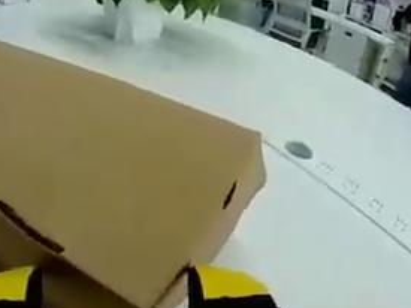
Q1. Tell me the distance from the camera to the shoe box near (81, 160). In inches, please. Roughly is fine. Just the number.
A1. 6

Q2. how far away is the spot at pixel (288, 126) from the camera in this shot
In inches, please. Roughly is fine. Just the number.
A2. 18

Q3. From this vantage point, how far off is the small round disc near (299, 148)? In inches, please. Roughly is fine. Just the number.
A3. 16

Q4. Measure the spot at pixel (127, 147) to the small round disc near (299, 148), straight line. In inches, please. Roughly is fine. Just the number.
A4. 12

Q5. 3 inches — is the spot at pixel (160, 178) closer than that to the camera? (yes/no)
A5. no

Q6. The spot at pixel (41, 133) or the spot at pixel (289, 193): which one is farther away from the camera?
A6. spot at pixel (289, 193)

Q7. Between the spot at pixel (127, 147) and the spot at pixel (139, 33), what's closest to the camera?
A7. spot at pixel (127, 147)

